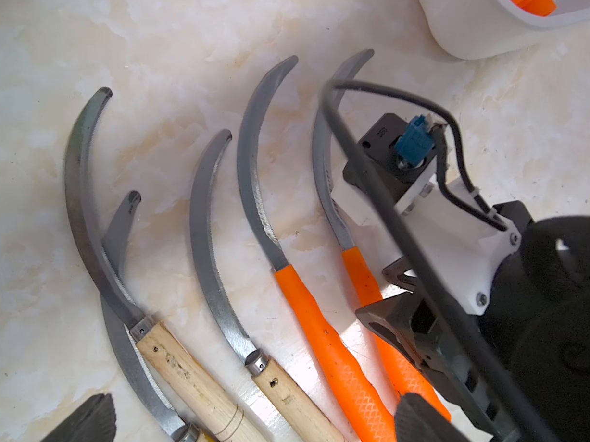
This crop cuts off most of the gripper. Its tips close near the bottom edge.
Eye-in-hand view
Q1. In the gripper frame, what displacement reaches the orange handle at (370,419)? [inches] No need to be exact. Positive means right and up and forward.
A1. 3, -5, 3

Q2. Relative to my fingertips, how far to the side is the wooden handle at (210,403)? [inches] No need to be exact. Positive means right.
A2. -1

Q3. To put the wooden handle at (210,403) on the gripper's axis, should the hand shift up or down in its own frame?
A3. down

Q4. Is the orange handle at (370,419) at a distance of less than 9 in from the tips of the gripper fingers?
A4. Yes

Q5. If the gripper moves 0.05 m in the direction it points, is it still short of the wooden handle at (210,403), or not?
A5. Yes

